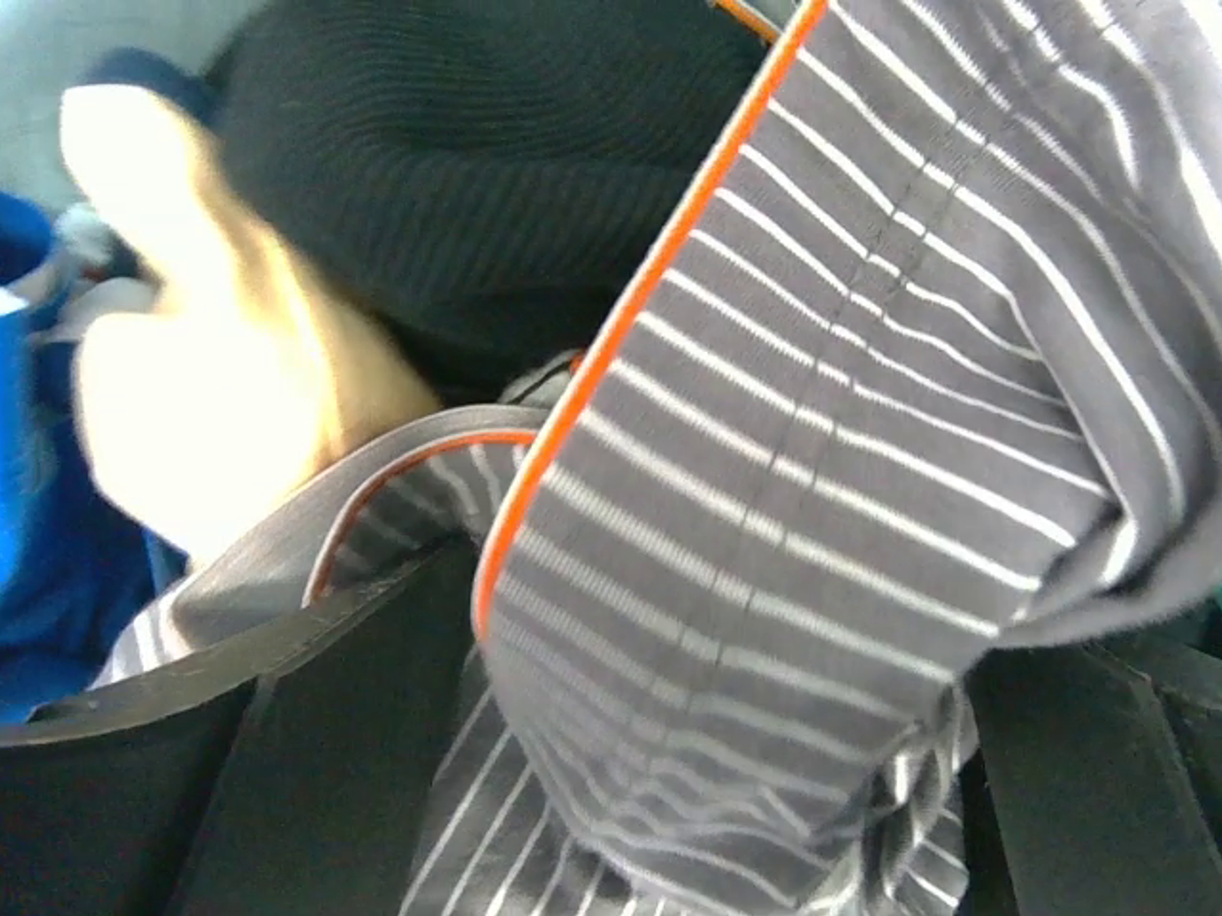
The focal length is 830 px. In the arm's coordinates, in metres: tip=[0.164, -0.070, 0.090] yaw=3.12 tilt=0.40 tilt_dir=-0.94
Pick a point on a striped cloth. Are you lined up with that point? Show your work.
Striped cloth: at (922, 444)
Going straight down, the gripper lands at: (708, 563)
Offset right in the image ~ 0.034 m
Offset up in the image ~ 0.051 m
Image right, in the arm's axes = (cos(yaw), sin(yaw)) = (cos(3.12), sin(3.12)) = (-1.000, 0.022)
Image up, in the arm's axes = (-sin(yaw), cos(yaw)) = (-0.022, -1.000)
Move = offset right * image right + offset up * image up = 0.034 * (-1.000, 0.022) + 0.051 * (-0.022, -1.000) = (-0.035, -0.050) m
Goal = tip + move = (0.164, -0.070) + (-0.035, -0.050) = (0.129, -0.120) m
Distance to move = sqrt((-0.035)**2 + (-0.050)**2) = 0.061 m
Lined up (within 0.02 m)? 0.061 >= 0.02, so no
